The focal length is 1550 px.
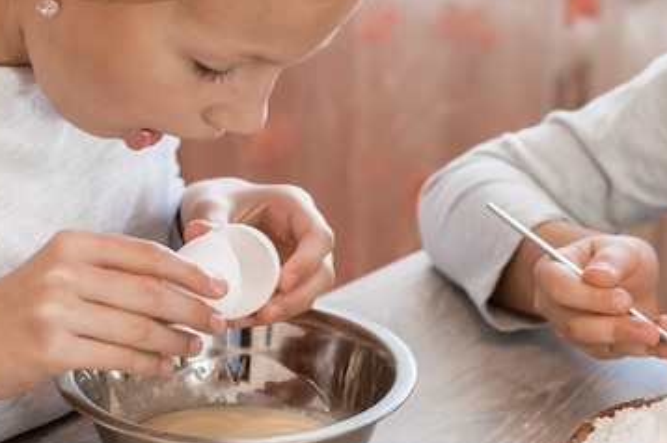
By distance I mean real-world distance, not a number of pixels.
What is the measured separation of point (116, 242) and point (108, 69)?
0.55ft

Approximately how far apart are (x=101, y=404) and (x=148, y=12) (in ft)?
1.05

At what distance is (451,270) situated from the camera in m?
1.54

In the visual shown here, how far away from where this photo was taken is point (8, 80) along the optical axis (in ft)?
4.16

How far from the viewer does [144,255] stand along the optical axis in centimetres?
106

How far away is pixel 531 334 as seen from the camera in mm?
1468

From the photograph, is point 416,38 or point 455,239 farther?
point 416,38

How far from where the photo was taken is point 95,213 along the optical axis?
1.38 meters

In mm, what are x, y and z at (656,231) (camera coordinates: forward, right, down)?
(2557, 525, 17)

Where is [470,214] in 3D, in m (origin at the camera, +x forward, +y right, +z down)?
(1.54, 0.13, -0.01)

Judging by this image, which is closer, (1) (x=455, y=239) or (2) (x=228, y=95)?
(2) (x=228, y=95)

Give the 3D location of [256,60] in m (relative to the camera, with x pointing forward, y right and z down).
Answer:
(1.15, -0.06, -0.12)

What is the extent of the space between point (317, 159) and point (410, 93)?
0.88 ft

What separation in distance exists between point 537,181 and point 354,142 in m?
1.31

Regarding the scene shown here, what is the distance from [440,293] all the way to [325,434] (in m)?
0.49

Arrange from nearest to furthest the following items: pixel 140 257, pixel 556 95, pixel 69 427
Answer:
pixel 140 257 < pixel 69 427 < pixel 556 95

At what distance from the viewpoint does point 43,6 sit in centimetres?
117

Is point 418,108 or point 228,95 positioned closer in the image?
point 228,95

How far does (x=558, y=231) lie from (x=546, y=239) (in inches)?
0.5

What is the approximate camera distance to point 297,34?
3.75 feet

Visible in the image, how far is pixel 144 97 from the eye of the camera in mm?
1166

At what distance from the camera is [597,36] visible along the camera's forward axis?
8.37ft

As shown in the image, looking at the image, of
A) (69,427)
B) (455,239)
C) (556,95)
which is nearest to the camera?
(69,427)
